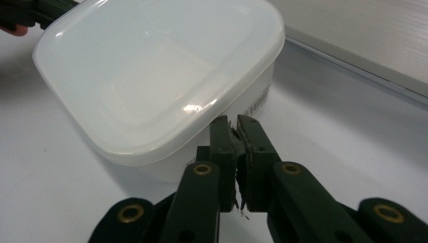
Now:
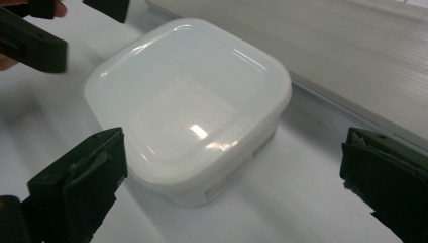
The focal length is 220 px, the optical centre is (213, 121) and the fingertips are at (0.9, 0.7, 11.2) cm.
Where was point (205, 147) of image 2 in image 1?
[181, 106]
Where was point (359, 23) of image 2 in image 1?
out of view
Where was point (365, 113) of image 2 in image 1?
[371, 67]
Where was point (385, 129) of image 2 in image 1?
[394, 83]
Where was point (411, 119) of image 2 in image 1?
[425, 70]
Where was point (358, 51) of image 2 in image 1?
out of view
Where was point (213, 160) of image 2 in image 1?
[191, 120]
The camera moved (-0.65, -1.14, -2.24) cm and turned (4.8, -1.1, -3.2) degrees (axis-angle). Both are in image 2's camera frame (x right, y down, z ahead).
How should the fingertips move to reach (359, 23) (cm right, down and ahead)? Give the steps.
In image 1: out of view, so can't triangulate
Depth ~ 22.2 cm
Right of the camera ~ 14.9 cm
Down from the camera ~ -9.9 cm
Offset = (right, down, depth) - fingertips = (14.9, -9.9, 22.2) - (0.9, 0.7, 11.2) = (14.0, -10.6, 11.0) cm
Would the fingertips close on that exact spot? no
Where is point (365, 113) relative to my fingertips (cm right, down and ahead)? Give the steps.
In image 1: (371, 67)
Lens distortion: small
Without the rotation = (371, 67) rotated by (-4.8, 1.1, 3.2) degrees = (377, 95)
Shift in y = 95 - 113 = -18 px
Pixels from centre = 95 - 121 = -26 px
Depth = (focal length * move down - pixels from centre * move ahead) / shift = (220 * (-1.14) - (-26) * (-2.24)) / (-18) = (-250.8 - 58.24) / (-18) = -309.04 / (-18) = 17.2 cm
Right of the camera = (x - centre x) * depth / focal length = (365 - 213) * 17.2 / 220 = 11.9 cm
Down from the camera = (y - centre y) * depth / focal length = (113 - 121) * 17.2 / 220 = -0.6 cm
Offset = (right, down, depth) - fingertips = (11.9, -0.6, 17.2) - (0.9, 0.7, 11.2) = (11.0, -1.3, 6.0) cm
Would the fingertips close on that exact spot? no
